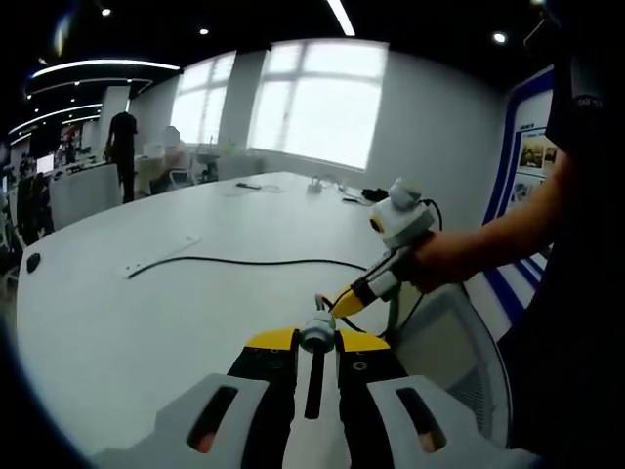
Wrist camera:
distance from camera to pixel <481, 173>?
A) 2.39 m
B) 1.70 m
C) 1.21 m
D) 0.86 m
B) 1.70 m
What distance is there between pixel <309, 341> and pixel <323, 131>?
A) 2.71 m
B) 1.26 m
A) 2.71 m
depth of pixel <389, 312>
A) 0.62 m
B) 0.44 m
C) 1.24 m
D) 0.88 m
B) 0.44 m
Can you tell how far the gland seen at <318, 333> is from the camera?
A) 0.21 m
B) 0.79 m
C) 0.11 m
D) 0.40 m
C) 0.11 m
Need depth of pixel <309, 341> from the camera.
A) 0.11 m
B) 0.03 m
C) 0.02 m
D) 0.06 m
A) 0.11 m
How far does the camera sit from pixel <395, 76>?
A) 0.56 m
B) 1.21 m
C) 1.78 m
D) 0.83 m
C) 1.78 m
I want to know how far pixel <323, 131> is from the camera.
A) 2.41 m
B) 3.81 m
A) 2.41 m
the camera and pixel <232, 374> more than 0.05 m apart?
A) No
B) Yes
B) Yes
